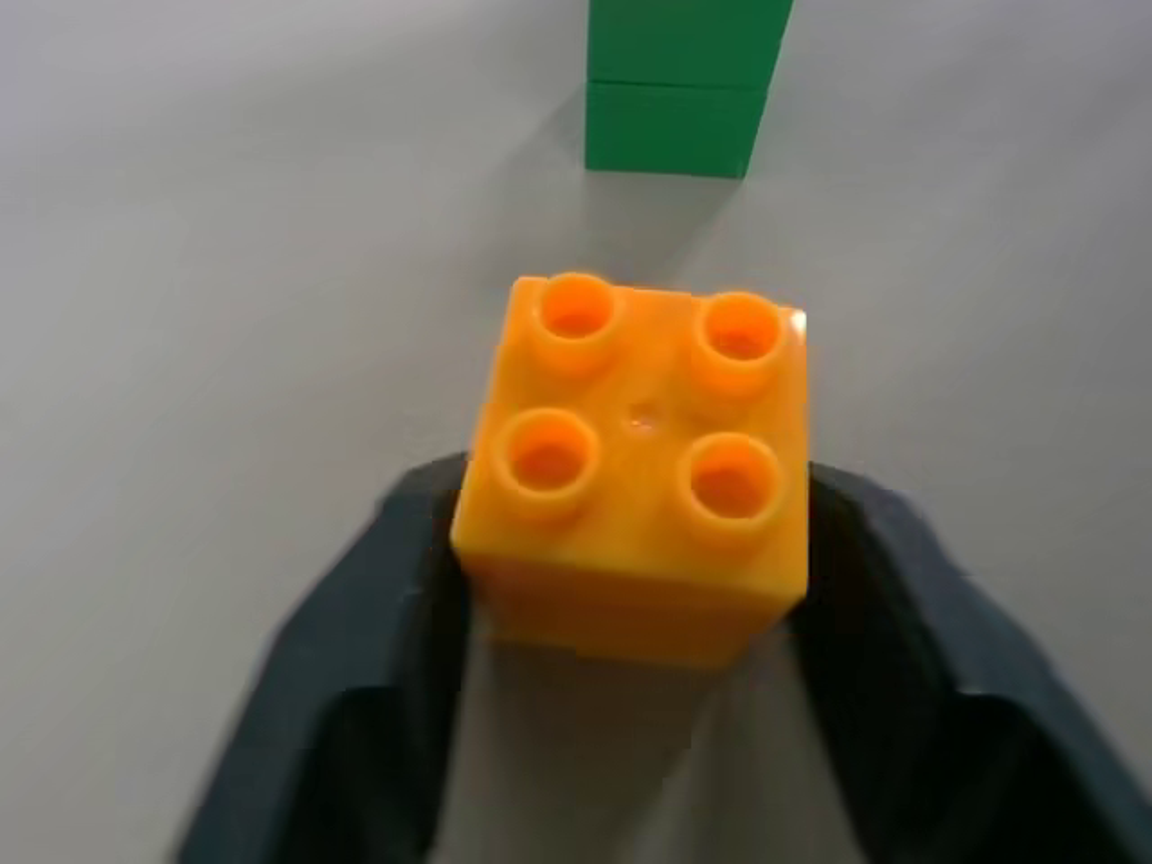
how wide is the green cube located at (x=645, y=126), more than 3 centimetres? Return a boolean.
false
